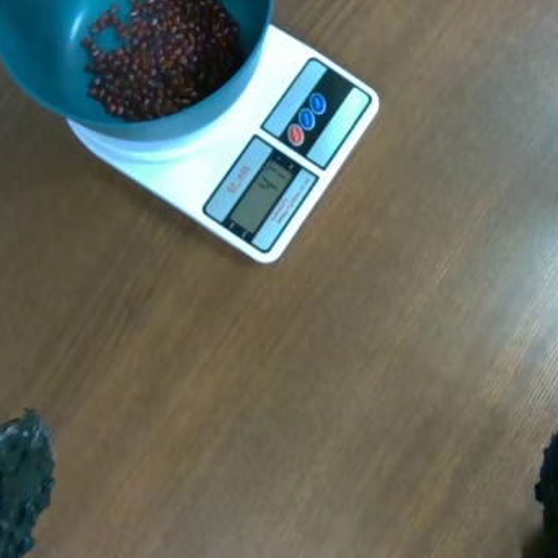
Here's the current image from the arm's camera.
State the lateral offset of the bowl near (x=46, y=4) with respect to the gripper tips. Answer in a sentence. I need to move sideways to line up with the bowl near (x=46, y=4), and the move is 0.171 m to the left.
How much lateral travel brings the tool tip in line with the scale near (x=245, y=173)? Answer in a sentence. The left/right gap between the gripper fingers and the scale near (x=245, y=173) measures 0.043 m to the left.
Give the along-axis distance from the fingertip plane to the scale near (x=245, y=173). Answer in a sentence. Measured along the approach axis, the fingertips are short of the scale near (x=245, y=173) by 0.296 m.
how much further does the gripper need to advance to be level with the bowl near (x=46, y=4)
Answer in a sentence. The gripper's remaining advance to be level with the bowl near (x=46, y=4) is 0.316 m.
